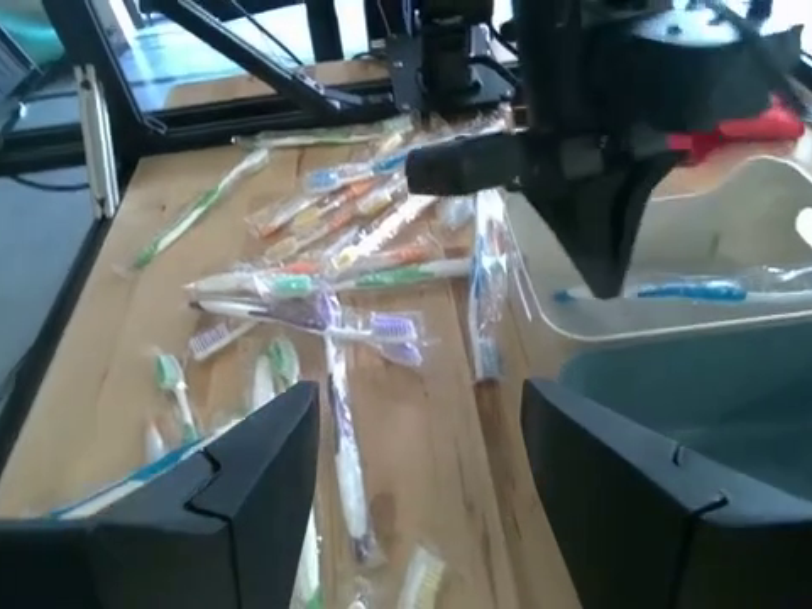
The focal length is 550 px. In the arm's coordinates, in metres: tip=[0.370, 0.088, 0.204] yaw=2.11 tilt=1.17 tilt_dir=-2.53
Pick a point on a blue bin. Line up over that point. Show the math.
Blue bin: pixel (779, 396)
Where the gripper would land: below the image
Error right in the image ~ 0.183 m
Error up in the image ~ 0.114 m
Image right, in the arm's axes = (cos(yaw), sin(yaw)) = (cos(2.11), sin(2.11)) = (-0.513, 0.858)
Image up, in the arm's axes = (-sin(yaw), cos(yaw)) = (-0.858, -0.513)
Move = error right * image right + error up * image up = 0.183 * (-0.513, 0.858) + 0.114 * (-0.858, -0.513) = (-0.192, 0.099) m
Goal = tip + move = (0.370, 0.088) + (-0.192, 0.099) = (0.178, 0.187) m
Distance to move = sqrt((-0.192)**2 + 0.099**2) = 0.216 m
Lined up to begin with (within 0.02 m)? 0.216 >= 0.02, so no
